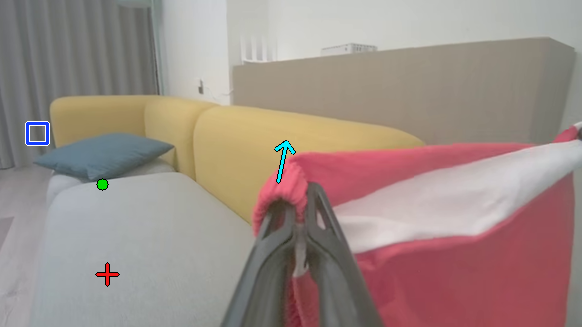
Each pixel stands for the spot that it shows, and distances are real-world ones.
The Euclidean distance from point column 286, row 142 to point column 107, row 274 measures 0.54 meters.
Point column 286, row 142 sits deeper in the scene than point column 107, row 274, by 0.19 meters.
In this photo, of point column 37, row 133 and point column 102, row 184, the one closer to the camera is point column 102, row 184.
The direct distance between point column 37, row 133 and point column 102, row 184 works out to 2.30 meters.
